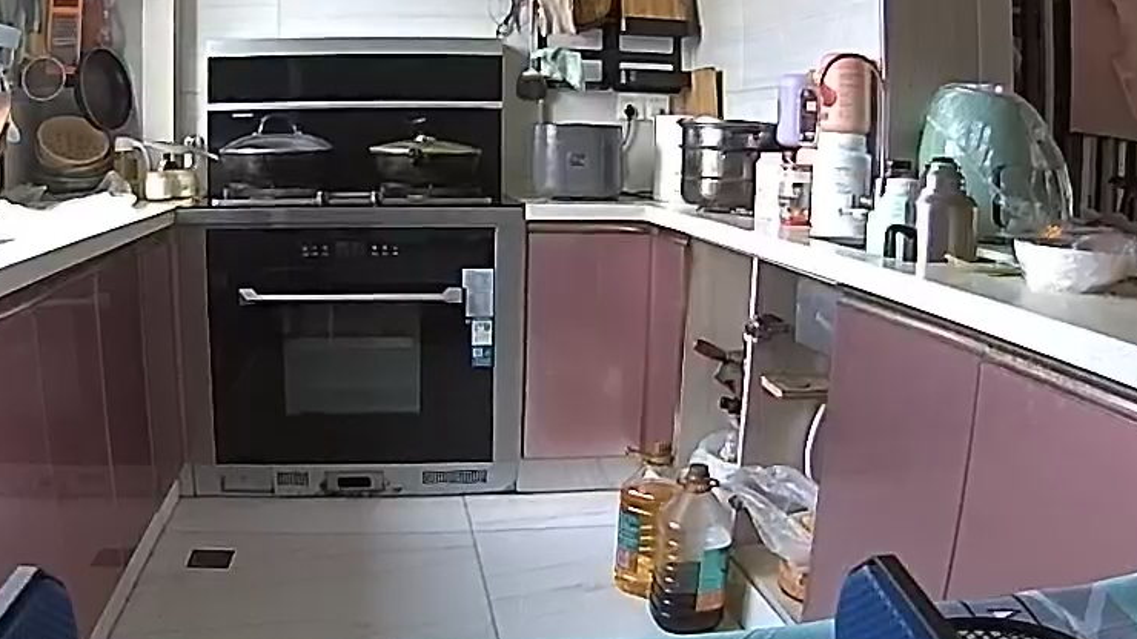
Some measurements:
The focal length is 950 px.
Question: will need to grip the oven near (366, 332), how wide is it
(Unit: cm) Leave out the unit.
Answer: 82

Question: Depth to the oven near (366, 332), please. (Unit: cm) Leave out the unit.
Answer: 245

